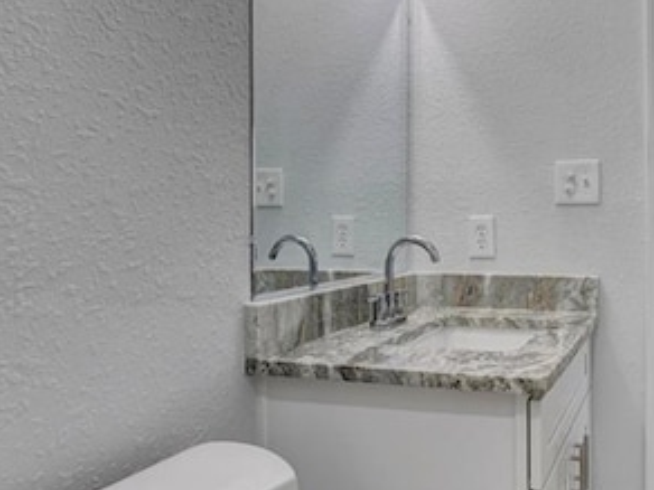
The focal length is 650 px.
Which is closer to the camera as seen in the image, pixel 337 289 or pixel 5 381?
pixel 5 381

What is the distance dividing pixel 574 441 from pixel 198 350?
0.82 m

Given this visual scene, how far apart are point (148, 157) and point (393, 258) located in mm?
852

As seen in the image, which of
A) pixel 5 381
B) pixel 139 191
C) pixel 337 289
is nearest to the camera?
pixel 5 381

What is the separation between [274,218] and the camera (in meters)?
1.43

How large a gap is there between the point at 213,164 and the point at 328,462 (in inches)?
23.3

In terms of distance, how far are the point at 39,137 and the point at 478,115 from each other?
49.0 inches

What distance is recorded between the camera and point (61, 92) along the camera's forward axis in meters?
0.97

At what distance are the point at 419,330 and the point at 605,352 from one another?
536 millimetres

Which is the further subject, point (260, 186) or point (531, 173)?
point (531, 173)

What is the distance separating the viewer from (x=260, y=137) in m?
1.38

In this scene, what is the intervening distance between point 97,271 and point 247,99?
1.58 ft

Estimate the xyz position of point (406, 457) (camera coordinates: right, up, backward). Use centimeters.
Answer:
(15, -38, -118)

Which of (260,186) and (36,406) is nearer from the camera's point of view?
(36,406)

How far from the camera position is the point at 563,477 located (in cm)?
125

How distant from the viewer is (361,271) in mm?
1739

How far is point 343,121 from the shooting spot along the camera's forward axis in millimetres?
1696

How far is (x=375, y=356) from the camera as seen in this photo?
4.21 feet

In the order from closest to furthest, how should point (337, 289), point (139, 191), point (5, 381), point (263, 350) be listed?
point (5, 381) < point (139, 191) < point (263, 350) < point (337, 289)

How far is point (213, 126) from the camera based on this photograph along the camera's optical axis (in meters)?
1.25

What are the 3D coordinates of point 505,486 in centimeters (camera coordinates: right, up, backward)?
(31, -42, -109)

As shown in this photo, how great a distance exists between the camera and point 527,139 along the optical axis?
178cm

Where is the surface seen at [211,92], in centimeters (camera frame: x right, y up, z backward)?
(-19, 28, -124)
